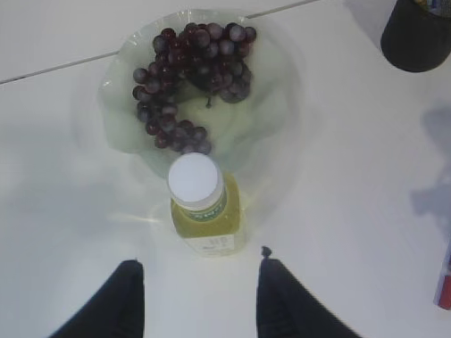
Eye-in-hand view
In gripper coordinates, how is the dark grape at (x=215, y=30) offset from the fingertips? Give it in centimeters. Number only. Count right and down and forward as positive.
[2.1, -4.9, 40.7]
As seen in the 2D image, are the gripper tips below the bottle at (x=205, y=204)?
yes
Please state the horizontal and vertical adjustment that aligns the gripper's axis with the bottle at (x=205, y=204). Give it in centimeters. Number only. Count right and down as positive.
[0.7, 6.2]
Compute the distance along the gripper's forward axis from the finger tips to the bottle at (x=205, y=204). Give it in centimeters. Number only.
19.2
